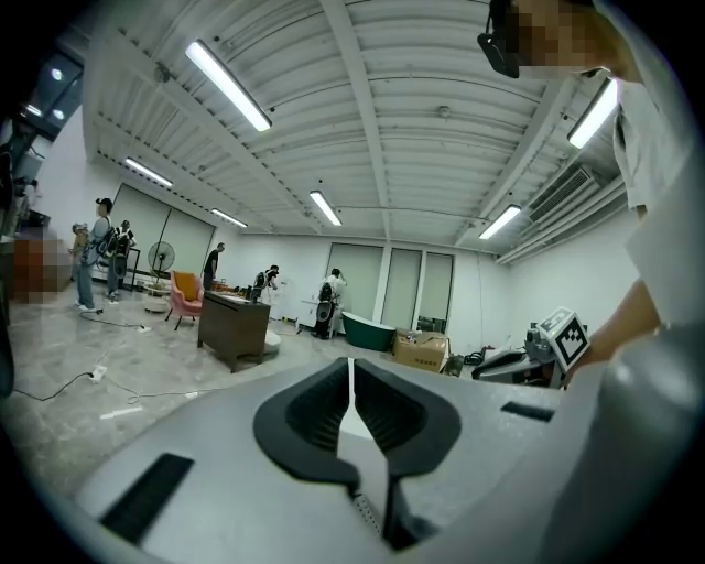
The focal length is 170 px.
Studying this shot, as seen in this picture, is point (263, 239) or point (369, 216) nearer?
point (369, 216)

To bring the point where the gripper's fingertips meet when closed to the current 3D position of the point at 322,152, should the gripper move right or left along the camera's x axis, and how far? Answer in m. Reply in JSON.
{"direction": "left", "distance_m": 0.410}

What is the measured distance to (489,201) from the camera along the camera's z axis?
1998 millimetres

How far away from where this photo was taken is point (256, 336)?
172.5 cm

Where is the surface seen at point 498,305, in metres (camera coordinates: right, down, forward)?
(3.913, 0.765, 3.479)

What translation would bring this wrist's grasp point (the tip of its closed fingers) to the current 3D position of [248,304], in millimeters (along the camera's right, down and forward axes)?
(-1108, 248, 1503)

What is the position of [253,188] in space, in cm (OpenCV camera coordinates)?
(-211.7, -193.7, 309.1)

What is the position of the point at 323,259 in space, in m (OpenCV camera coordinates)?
(-0.808, -0.523, 4.895)

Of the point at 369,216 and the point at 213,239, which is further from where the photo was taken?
the point at 213,239

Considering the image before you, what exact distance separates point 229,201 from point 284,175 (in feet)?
7.47

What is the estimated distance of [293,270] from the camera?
5.02 m

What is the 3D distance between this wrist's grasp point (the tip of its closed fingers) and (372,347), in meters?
3.77

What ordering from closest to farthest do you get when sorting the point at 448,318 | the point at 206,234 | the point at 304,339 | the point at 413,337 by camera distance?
the point at 413,337
the point at 304,339
the point at 448,318
the point at 206,234

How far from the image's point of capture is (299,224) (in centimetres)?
483.0

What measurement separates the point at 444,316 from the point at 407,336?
1.54m

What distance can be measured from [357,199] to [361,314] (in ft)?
9.50

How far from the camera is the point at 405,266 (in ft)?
14.31

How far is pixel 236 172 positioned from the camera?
2.52 m

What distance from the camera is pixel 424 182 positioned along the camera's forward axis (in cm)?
227.0

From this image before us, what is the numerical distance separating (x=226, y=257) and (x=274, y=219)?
282.7 cm

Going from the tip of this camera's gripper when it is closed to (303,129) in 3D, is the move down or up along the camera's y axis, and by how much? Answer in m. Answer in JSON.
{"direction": "up", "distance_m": 1.925}

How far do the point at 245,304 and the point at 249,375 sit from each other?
77.9 cm

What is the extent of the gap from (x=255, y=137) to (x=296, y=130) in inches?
26.56

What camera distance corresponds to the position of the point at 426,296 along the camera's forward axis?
159.80 inches

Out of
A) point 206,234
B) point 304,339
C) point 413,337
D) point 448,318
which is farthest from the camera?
point 206,234

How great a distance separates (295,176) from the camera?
2641 millimetres

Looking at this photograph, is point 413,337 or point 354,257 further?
point 354,257
